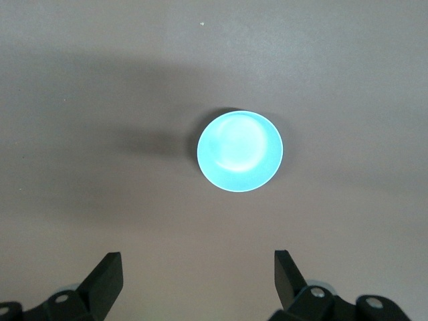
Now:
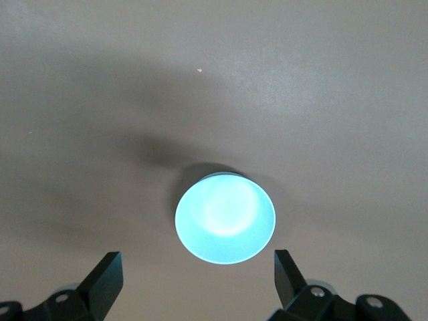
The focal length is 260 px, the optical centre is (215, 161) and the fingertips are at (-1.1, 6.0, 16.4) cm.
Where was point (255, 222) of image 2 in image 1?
[265, 156]
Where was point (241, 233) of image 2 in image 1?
[254, 167]
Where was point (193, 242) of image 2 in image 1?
[214, 176]
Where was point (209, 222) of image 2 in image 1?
[226, 161]
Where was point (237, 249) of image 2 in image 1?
[251, 180]
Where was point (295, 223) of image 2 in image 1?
[301, 154]
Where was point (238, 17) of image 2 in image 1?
out of view
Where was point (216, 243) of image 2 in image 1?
[233, 177]
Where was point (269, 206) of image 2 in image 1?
[277, 138]
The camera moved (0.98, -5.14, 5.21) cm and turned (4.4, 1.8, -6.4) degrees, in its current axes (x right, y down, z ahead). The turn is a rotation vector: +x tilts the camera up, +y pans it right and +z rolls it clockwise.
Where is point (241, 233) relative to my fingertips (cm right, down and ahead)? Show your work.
Match in image 1: (254, 167)
Lens distortion: small
Corrected for the turn = (254, 167) rotated by (-4.4, -1.8, 6.4) degrees = (244, 191)
Shift in y = 191 − 233 = -42 px
Pixels from centre = 191 − 161 = 30 px
Depth = (focal length × move down − pixels from centre × move ahead) / shift = (260 × (-5.14) − 30 × 5.21) / (-42) = (-1336.4 − 156.3) / (-42) = -1492.7 / (-42) = 35.5 cm
Right of the camera = (x − centre x) × depth / focal length = (241 − 215) × 35.5 / 260 = 3.5 cm
Down from the camera = (y − centre y) × depth / focal length = (233 − 161) × 35.5 / 260 = 9.8 cm
Offset = (right, down, depth) − fingertips = (3.5, 9.8, 35.5) − (-1.1, 6.0, 16.4) = (4.6, 3.8, 19.1) cm
Between the fingers? no
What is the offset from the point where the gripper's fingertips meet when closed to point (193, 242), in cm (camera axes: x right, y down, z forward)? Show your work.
Match in image 1: (214, 176)
Lens distortion: small
Corrected for the turn = (214, 176) rotated by (-4.4, -1.8, 6.4) degrees = (203, 195)
Shift in y = 195 − 242 = -47 px
Pixels from centre = 195 − 161 = 34 px
Depth = (focal length × move down − pixels from centre × move ahead) / shift = (260 × (-5.14) − 34 × 5.21) / (-47) = (-1336.4 − 177.14) / (-47) = -1513.54 / (-47) = 32.2 cm
Right of the camera = (x − centre x) × depth / focal length = (193 − 215) × 32.2 / 260 = -2.7 cm
Down from the camera = (y − centre y) × depth / focal length = (242 − 161) × 32.2 / 260 = 10.0 cm
Offset = (right, down, depth) − fingertips = (-2.7, 10.0, 32.2) − (-1.1, 6.0, 16.4) = (-1.6, 4.0, 15.8) cm
Between the fingers? no
